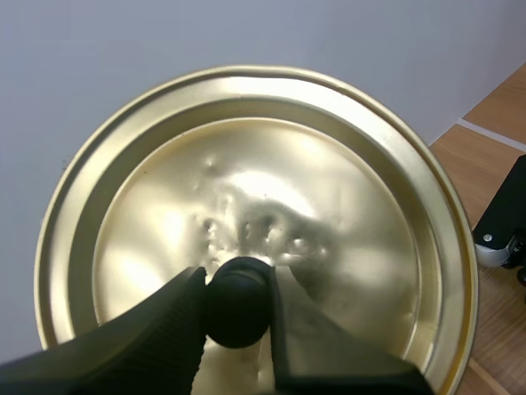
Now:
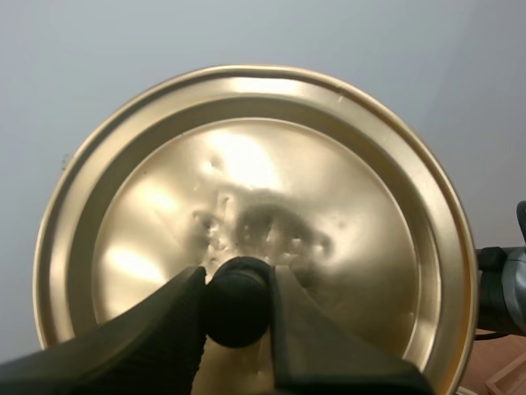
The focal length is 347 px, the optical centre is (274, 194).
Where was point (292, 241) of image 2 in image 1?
moved
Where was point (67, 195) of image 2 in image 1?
moved
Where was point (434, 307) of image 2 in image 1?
moved
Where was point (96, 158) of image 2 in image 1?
moved
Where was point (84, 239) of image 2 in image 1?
moved
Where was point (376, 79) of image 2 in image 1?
out of view
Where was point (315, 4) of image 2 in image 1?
out of view
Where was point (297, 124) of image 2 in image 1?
moved
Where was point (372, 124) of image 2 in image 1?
moved
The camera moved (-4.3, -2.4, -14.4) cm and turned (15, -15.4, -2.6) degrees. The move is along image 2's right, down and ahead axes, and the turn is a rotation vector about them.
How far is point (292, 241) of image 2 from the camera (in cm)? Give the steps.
Same point in image 1: it moved, so can't triangulate
Depth by eye ≈ 14.3 cm
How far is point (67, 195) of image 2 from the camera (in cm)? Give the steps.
Same point in image 1: it moved, so can't triangulate
Depth by eye ≈ 14.2 cm
